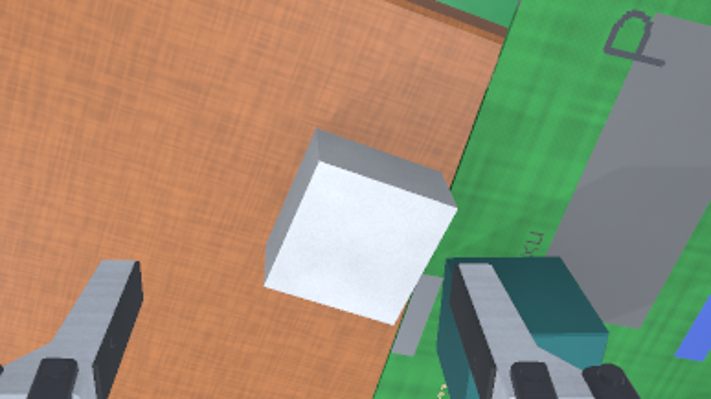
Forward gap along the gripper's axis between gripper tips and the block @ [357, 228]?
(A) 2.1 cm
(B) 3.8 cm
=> B
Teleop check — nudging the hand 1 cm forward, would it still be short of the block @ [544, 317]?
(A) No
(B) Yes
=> B
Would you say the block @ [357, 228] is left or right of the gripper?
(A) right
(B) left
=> A
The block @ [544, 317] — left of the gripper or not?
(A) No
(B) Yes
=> A
